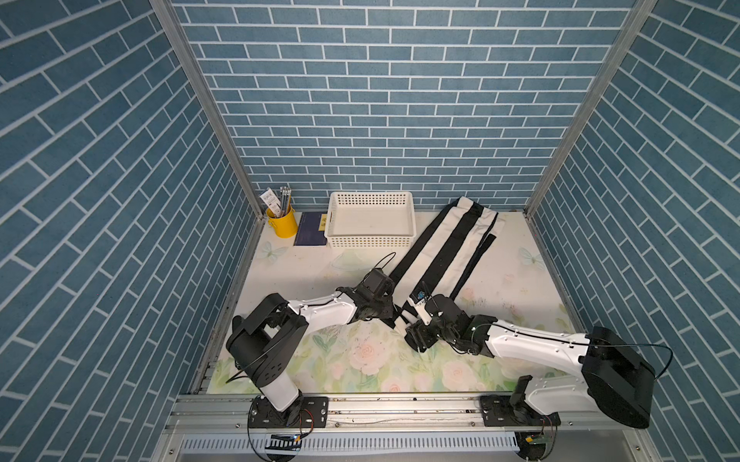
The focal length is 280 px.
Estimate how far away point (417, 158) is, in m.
1.063
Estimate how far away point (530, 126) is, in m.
0.975
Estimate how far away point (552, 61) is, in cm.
81.6
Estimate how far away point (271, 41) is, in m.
0.776
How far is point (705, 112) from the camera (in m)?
0.586
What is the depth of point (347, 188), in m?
1.184
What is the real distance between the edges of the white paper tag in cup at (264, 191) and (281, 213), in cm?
10.2
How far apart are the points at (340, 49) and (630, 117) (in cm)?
81.5
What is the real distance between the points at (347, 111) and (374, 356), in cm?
77.8
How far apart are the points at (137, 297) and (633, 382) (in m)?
0.973
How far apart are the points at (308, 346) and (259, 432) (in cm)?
23.4
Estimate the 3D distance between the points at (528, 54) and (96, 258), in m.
1.149
